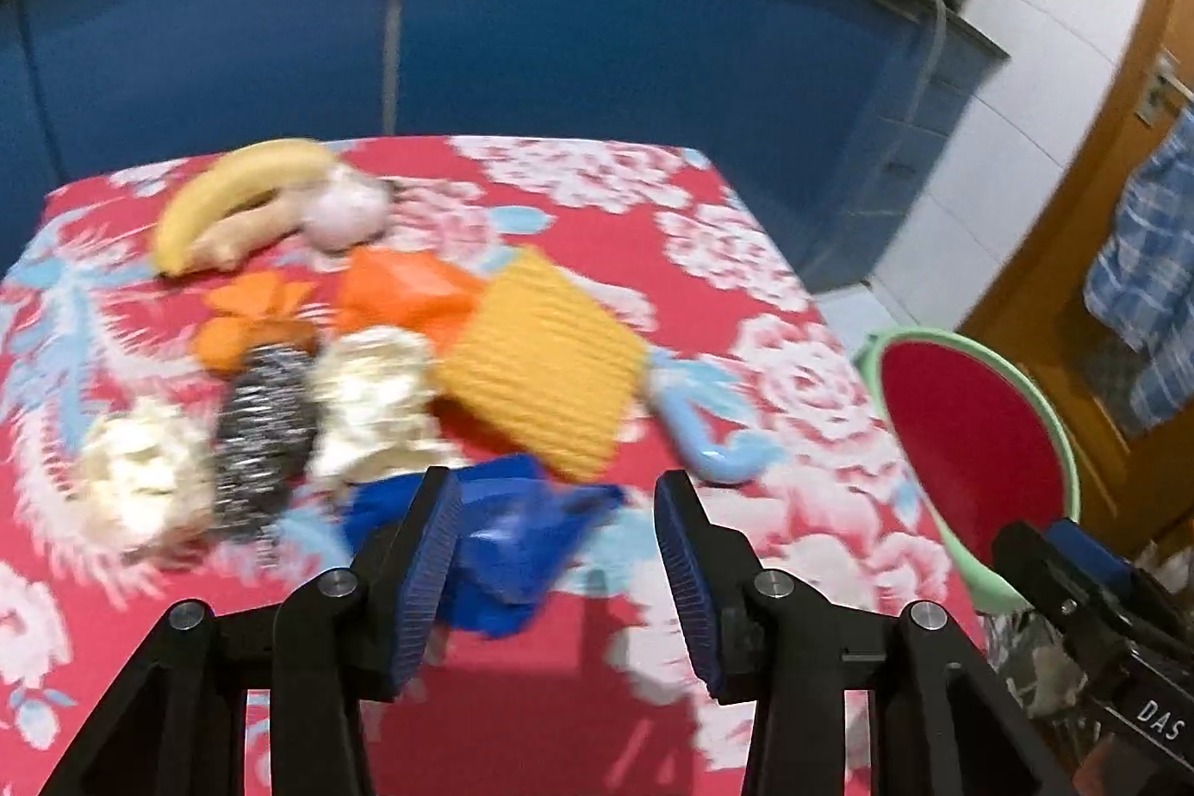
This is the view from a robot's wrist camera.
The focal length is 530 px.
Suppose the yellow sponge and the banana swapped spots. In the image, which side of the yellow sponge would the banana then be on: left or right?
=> Right.
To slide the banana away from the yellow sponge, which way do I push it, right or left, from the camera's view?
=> Left.
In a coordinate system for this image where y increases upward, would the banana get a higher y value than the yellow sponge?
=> Yes.
